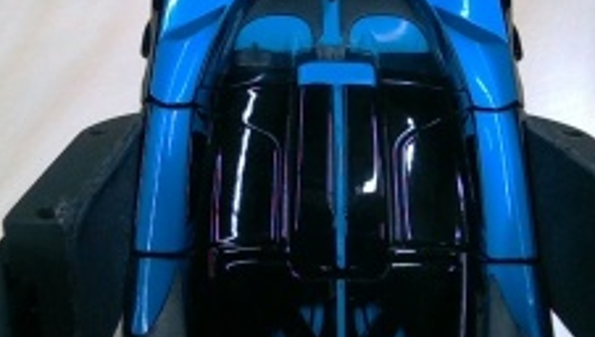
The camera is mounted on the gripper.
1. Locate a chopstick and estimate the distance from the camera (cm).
No chopstick in view, so I can't say.
2. What distance is the surface at (53,204) from the camera at? Give it in cm. A rough figure will do. Reply in plain English.
That's 6 cm.
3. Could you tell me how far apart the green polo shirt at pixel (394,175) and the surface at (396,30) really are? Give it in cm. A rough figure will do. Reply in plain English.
I can't see the green polo shirt here.
4. does the car at pixel (338,101) exceed 10 cm in distance from the camera
No
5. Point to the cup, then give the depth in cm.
I don't see any cup in this image.
